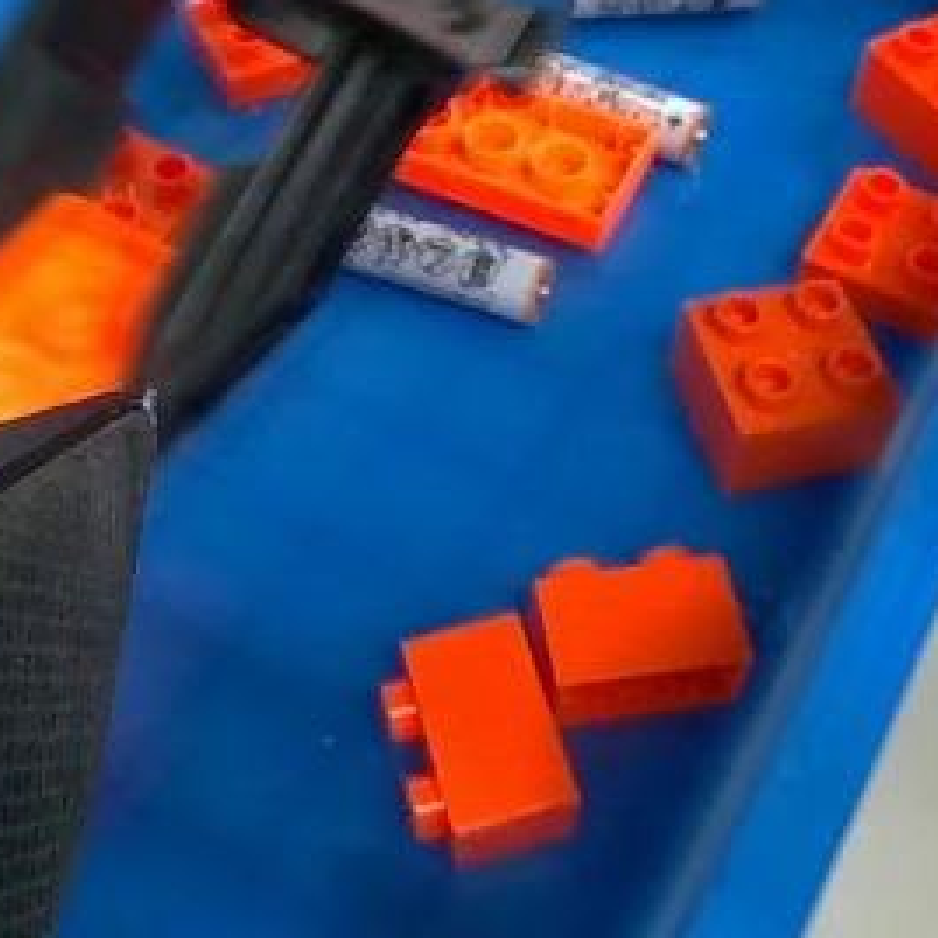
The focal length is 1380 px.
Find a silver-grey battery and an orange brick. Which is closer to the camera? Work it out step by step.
Silver-grey battery: at (684, 120), depth ≈ 27.7 cm
Orange brick: at (792, 393), depth ≈ 22.2 cm
Depths: 22.2 < 27.7
Closer: orange brick
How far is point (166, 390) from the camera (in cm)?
18.5
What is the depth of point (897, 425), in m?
0.23
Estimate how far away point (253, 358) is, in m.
0.19
